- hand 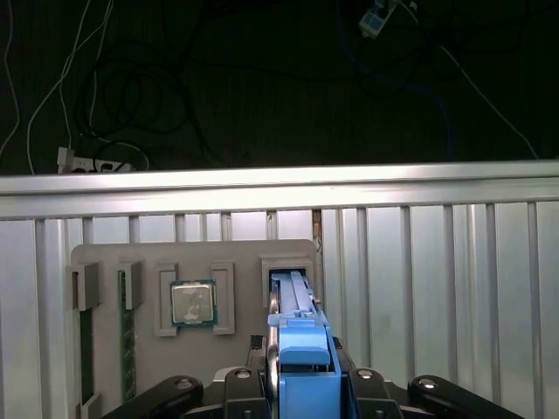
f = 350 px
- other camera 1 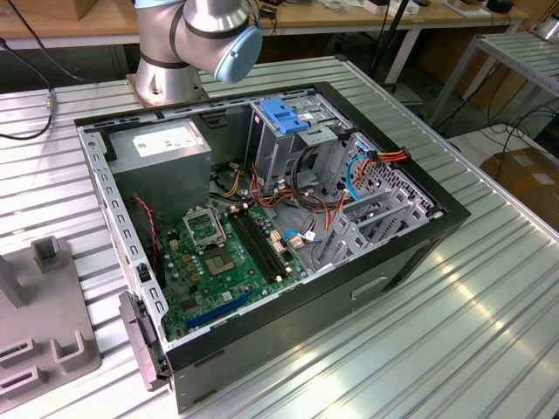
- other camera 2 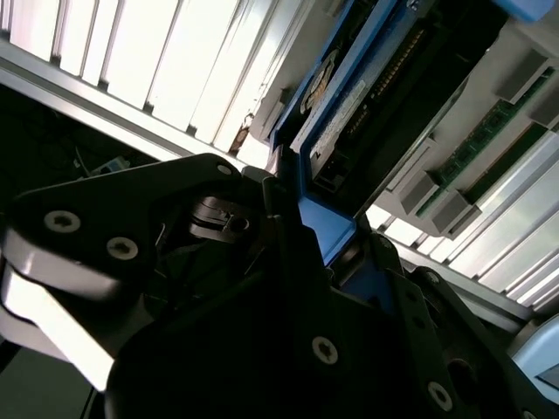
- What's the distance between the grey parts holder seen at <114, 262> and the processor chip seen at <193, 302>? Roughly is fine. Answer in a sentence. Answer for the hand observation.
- The distance is about 76 millimetres.
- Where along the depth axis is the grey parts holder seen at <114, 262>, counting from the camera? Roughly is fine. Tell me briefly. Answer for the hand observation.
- Looks like 289 millimetres.
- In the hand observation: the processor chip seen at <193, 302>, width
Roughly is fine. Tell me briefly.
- About 36 millimetres, judging by the image.
